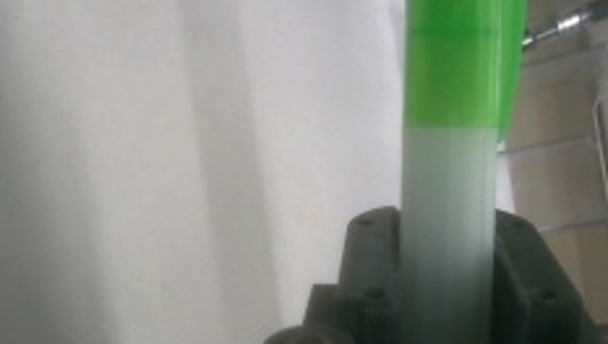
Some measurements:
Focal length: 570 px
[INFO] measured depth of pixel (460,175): 0.079 meters
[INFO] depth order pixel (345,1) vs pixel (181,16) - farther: pixel (345,1)
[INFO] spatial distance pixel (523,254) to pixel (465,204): 0.013 meters
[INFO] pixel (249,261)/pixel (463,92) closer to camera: pixel (463,92)
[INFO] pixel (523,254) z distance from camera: 0.081 meters
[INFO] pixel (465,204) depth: 0.079 meters
